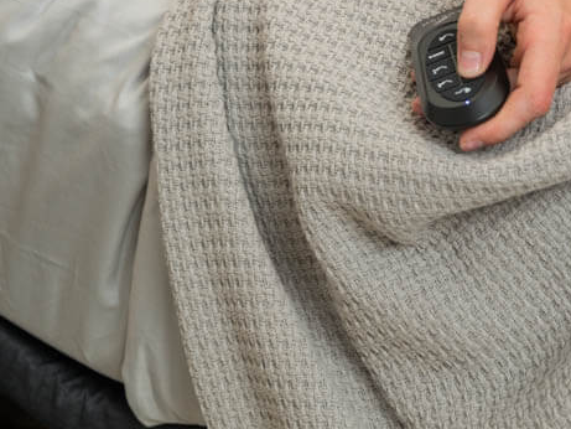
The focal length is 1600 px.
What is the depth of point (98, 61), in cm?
113.3
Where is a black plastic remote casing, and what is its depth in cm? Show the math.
Pixel: (446, 81)
Opposite edges: (419, 22), (481, 123)
Apparent size = √((481 - 419)² + (123 - 22)²) = 119 px
True size ≈ 7.5 cm
Distance from the camera = focal length × true size / apparent size = 1600 × 7.5 / 119 = 100.8 cm
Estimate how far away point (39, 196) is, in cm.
116.4
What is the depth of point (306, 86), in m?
1.043
